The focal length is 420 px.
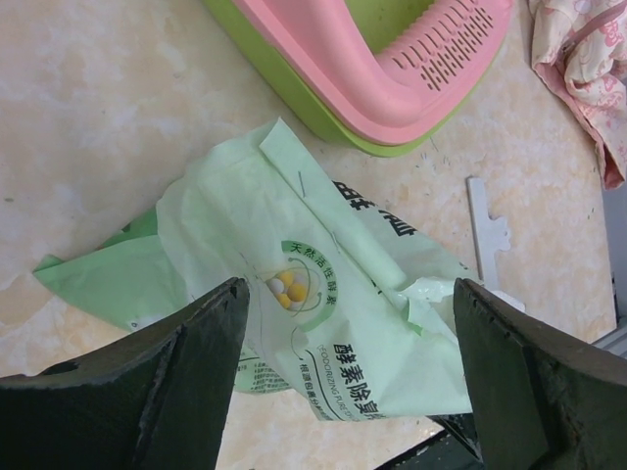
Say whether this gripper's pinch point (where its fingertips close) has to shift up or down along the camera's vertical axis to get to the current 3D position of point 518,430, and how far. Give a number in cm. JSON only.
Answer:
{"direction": "down", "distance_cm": 2.4}

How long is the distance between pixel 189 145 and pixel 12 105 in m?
0.12

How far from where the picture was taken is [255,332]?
8.89 inches

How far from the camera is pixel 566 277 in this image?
60.5 centimetres

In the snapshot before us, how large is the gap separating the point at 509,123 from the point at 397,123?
30.1 centimetres

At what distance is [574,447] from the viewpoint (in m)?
0.07

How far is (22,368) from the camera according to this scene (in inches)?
11.77

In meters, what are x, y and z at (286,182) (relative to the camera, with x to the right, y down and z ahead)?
(-0.012, -0.023, 0.190)

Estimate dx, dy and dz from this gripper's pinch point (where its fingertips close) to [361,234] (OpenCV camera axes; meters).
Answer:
(0.010, -0.020, 0.051)

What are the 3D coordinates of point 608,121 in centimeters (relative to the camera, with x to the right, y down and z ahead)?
(47.4, -18.2, 63.6)

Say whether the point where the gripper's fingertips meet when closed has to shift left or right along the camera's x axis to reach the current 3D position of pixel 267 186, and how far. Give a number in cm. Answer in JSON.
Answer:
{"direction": "left", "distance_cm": 3.3}

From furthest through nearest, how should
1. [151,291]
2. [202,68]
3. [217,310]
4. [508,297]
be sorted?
[508,297], [202,68], [151,291], [217,310]

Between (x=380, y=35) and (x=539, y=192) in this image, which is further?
(x=539, y=192)

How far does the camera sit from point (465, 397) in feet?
0.73

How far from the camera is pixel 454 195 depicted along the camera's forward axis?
1.628 feet

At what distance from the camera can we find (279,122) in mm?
185

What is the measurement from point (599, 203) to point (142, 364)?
0.77 m

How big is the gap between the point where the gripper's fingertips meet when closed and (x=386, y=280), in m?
0.06

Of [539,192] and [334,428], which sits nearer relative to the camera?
[334,428]

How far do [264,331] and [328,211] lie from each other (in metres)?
0.07

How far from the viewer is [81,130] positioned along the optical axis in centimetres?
31.9

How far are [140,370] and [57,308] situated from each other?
0.28 m

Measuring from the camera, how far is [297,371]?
0.22 meters

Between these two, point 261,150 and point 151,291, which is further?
point 151,291

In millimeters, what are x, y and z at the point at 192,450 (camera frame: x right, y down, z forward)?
(-28, 50, 101)

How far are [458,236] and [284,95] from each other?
265 mm

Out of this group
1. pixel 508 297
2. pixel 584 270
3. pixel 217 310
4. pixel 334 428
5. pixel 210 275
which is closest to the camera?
pixel 217 310
